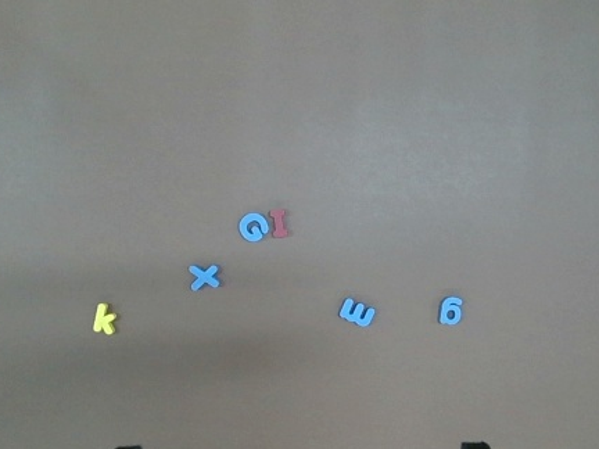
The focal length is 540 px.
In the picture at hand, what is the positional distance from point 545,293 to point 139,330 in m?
0.47

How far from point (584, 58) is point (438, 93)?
0.557ft

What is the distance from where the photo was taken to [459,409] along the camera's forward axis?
614mm

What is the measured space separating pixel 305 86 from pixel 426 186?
175mm

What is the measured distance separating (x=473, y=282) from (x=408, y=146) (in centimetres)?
17.4

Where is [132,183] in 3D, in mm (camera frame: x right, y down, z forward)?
(-186, -45, 619)

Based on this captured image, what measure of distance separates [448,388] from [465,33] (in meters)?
0.41

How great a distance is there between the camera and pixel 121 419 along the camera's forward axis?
631 millimetres

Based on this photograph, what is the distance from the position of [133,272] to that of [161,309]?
2.08 inches

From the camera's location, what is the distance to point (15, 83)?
62.0cm

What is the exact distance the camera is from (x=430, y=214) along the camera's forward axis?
607mm

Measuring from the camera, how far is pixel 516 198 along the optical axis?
1.970ft

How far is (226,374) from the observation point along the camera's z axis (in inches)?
24.57

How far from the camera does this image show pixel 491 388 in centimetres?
61.1

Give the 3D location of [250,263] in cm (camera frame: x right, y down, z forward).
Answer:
(-5.5, 4.6, 61.8)

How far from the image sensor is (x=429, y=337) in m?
0.61

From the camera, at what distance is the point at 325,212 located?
0.61 m

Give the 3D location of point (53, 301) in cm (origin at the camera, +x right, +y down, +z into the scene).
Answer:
(-28.0, 8.9, 62.9)
